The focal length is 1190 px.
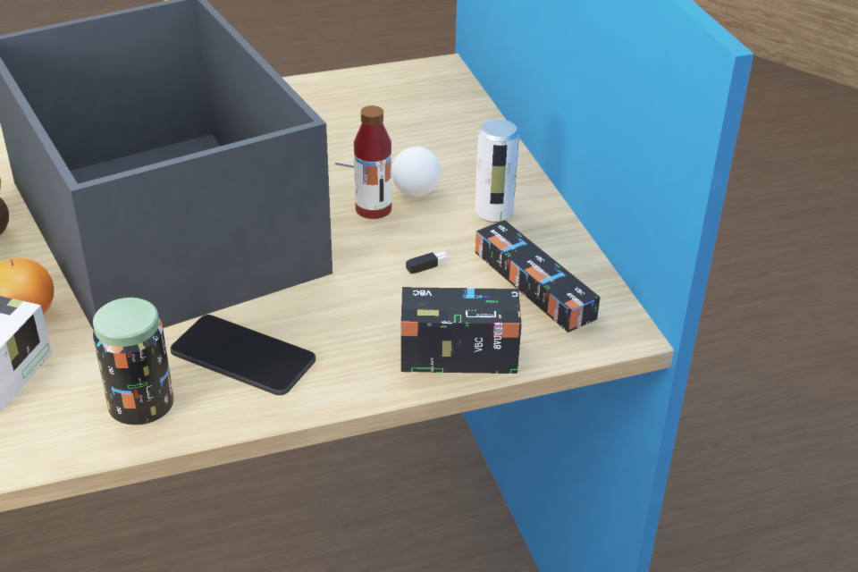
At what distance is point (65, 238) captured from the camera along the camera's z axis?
1.40 m

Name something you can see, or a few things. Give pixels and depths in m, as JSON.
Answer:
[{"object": "jar", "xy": [133, 361], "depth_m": 1.235}, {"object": "ball", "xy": [416, 172], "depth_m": 1.611}]

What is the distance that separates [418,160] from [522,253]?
0.22 meters

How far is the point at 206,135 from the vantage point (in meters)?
1.77

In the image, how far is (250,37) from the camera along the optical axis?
3.67 meters

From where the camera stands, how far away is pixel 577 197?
5.283 feet

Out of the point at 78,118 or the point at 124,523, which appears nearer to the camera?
the point at 78,118

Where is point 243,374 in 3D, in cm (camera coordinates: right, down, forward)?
(-21.1, 10.1, 135.2)

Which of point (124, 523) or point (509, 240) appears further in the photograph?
point (124, 523)

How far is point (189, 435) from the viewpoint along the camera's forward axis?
4.222 ft

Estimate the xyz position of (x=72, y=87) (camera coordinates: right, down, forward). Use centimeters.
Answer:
(-48.5, -27.1, 162.2)

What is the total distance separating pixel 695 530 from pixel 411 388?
100.3 cm

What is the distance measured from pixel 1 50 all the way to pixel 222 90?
0.29m

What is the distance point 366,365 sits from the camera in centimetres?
138.0

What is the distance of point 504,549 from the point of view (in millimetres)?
2114

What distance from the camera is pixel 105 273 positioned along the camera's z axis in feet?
4.40

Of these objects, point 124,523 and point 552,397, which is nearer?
point 552,397

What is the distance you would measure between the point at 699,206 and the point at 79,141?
2.890 feet
